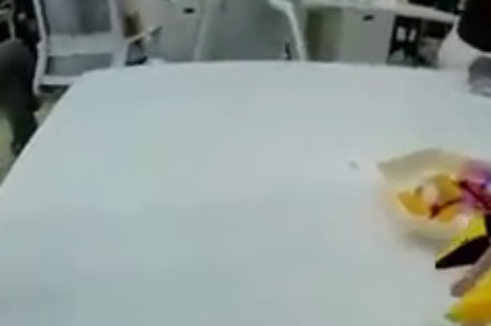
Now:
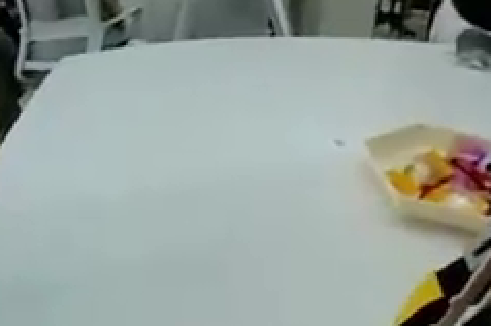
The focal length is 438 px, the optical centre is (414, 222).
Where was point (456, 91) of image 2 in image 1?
[468, 118]
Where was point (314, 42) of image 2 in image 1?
[331, 67]
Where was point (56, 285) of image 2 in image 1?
[74, 287]
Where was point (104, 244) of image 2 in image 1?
[122, 250]
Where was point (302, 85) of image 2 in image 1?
[318, 108]
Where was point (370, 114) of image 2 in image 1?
[384, 138]
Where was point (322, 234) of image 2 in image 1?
[335, 249]
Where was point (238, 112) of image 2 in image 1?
[255, 132]
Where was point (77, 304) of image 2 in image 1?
[94, 305]
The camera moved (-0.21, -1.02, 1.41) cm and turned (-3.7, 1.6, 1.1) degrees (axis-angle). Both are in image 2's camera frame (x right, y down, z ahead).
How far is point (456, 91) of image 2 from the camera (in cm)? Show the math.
In image 1: (468, 118)
Lens distortion: small
Without the rotation = (468, 118) rotated by (3.7, -1.6, -1.1) degrees = (454, 87)
Parallax in y = 87 - 91 = -4 px, too small to triangulate
Estimated depth ≈ 84.0 cm
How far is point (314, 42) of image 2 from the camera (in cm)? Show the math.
In image 1: (331, 67)
Lens distortion: too large to triangulate
Estimated depth ≈ 97.9 cm
